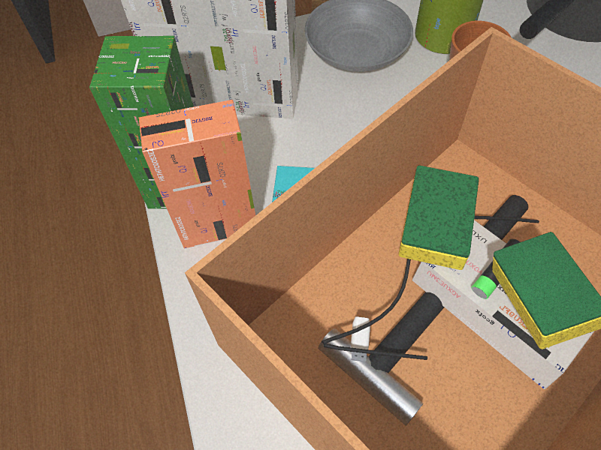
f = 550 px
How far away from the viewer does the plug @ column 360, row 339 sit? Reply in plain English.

I'd say 52.9cm.

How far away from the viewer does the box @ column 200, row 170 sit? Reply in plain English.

I'd say 52.2cm.

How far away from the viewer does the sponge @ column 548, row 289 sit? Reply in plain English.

I'd say 46.6cm.

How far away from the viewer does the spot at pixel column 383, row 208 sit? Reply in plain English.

I'd say 65.1cm.

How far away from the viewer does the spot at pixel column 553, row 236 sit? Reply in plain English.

I'd say 49.6cm.

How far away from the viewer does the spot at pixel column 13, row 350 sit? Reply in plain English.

I'd say 152.1cm.

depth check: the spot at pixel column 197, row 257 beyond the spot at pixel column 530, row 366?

Yes

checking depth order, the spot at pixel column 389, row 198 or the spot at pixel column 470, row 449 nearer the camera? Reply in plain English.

Pretty sure it's the spot at pixel column 470, row 449.

